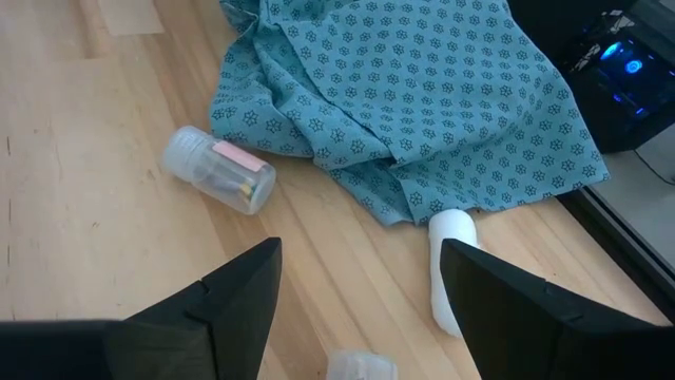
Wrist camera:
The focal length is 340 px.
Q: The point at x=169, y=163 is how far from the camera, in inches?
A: Estimated at 7.9 inches.
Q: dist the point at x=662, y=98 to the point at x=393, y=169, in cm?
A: I'd say 203.9 centimeters.
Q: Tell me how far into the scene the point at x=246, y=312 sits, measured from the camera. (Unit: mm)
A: Roughly 72 millimeters.
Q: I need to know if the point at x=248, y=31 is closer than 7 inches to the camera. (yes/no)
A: no
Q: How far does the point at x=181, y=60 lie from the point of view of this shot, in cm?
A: Looks like 27.5 centimeters.
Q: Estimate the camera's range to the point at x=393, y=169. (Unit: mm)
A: Maybe 243 millimeters.
